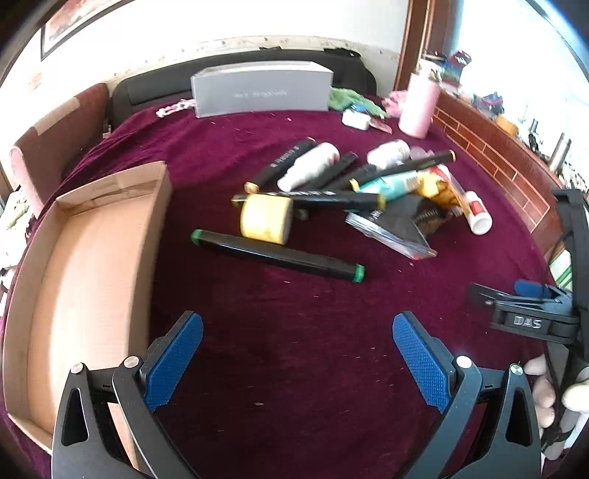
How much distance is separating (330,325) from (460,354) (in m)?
0.118

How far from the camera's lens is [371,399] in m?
0.119

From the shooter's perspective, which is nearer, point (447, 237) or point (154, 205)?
point (154, 205)

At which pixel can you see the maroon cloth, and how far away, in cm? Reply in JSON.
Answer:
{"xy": [294, 332], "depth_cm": 14.8}

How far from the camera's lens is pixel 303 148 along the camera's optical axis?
278mm

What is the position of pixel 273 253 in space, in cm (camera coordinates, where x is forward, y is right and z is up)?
(17.3, -1.7, -0.3)

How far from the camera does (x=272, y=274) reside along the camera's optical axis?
0.575 ft

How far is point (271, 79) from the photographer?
34.5 cm

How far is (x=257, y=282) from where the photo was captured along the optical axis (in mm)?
170

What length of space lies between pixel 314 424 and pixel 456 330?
138 mm

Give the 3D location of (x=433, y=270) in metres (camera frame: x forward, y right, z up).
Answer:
(0.186, 0.131, -0.020)

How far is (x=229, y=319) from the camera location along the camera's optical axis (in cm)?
15.0

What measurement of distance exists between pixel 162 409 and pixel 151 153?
36.2cm

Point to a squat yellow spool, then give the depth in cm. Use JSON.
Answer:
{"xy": [265, 219], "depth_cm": 17.6}

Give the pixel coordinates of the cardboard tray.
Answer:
[84, 280]

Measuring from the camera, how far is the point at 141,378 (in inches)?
2.16

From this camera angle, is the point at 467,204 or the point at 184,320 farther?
the point at 467,204

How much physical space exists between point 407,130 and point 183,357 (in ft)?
1.701

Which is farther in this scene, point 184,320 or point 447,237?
point 447,237

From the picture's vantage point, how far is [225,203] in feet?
0.731
